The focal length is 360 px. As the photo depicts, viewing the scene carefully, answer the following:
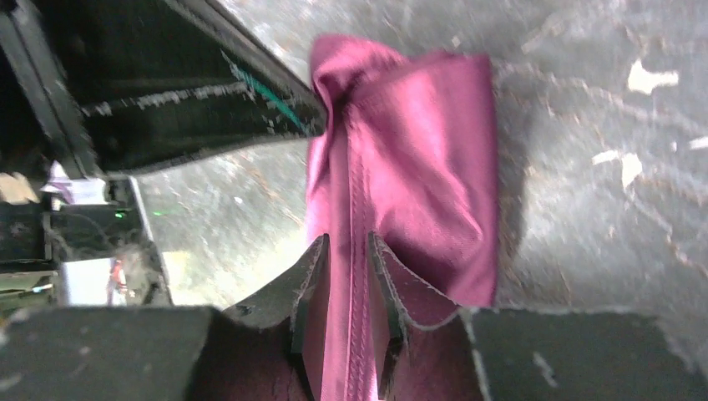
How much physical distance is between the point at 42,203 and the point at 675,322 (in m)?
0.474

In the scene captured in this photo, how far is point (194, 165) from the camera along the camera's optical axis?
0.306 meters

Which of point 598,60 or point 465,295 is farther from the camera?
point 465,295

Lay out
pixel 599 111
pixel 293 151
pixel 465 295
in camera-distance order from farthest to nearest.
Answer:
pixel 293 151, pixel 465 295, pixel 599 111

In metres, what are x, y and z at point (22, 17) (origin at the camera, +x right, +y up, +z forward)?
(-0.075, 0.042, 0.082)

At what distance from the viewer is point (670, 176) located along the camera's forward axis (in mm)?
97

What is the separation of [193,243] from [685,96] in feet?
1.041

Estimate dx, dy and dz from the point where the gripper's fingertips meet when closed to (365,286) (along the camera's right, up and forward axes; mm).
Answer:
(7, -21, 11)

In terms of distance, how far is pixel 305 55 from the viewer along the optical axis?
0.202 metres

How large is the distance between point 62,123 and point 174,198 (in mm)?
256

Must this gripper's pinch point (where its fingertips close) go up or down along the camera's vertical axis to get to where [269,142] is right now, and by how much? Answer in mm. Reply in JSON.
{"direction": "up", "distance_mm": 40}

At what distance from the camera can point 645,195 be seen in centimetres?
10.0

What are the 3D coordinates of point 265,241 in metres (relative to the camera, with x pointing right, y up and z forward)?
(-0.056, -0.026, 0.233)

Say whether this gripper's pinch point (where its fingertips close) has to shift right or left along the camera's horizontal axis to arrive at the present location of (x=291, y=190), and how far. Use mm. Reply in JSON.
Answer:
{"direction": "left", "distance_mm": 34}

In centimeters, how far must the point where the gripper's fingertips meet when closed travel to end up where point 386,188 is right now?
2.7

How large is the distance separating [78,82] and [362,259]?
4.60 inches

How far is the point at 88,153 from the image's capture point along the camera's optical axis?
4.14 inches

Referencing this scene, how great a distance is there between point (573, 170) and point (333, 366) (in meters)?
0.131

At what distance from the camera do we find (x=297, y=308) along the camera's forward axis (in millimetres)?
76

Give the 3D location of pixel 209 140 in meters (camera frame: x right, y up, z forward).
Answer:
(-0.051, 0.022, 0.129)

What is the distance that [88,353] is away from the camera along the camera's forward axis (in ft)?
0.103

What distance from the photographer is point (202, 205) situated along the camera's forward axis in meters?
0.296

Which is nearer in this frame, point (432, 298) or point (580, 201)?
point (432, 298)

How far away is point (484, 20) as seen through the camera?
13.1 centimetres

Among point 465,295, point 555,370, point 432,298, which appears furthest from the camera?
point 465,295

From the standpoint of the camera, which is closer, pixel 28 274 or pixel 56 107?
pixel 56 107

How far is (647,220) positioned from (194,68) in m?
0.141
